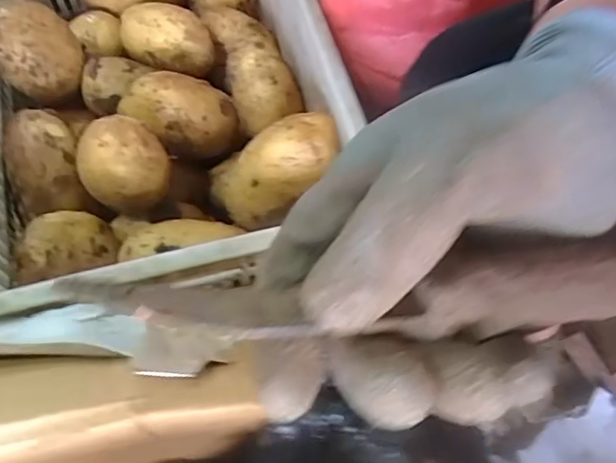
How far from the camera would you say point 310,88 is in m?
0.591

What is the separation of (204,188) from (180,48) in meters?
0.166

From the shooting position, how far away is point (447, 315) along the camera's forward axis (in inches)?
6.57

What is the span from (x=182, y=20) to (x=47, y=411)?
19.12 inches

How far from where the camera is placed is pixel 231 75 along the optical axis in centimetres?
61.1

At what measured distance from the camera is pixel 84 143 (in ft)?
1.658

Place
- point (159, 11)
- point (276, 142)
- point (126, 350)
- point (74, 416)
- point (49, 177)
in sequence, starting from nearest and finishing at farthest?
point (74, 416) → point (126, 350) → point (276, 142) → point (49, 177) → point (159, 11)

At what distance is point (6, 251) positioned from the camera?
522 millimetres

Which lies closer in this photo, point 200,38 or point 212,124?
point 212,124

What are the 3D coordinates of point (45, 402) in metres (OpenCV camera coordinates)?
(-0.143, 0.093, 0.300)

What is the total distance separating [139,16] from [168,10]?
0.038 m

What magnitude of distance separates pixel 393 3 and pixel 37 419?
0.447m

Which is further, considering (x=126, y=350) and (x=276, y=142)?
(x=276, y=142)

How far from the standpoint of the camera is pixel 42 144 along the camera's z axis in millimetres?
540

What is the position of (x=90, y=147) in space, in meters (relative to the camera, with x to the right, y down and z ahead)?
(-0.197, -0.076, 0.500)

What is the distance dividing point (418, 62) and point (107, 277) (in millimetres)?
267

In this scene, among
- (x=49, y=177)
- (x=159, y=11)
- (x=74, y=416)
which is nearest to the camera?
(x=74, y=416)

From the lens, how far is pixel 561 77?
0.168 meters

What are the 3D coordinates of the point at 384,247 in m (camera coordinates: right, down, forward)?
(0.021, 0.004, 0.150)

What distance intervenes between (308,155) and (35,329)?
25.3 centimetres

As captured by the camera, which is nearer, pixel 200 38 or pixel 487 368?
pixel 487 368

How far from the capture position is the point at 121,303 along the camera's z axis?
1.322ft

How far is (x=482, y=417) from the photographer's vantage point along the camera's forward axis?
0.514ft
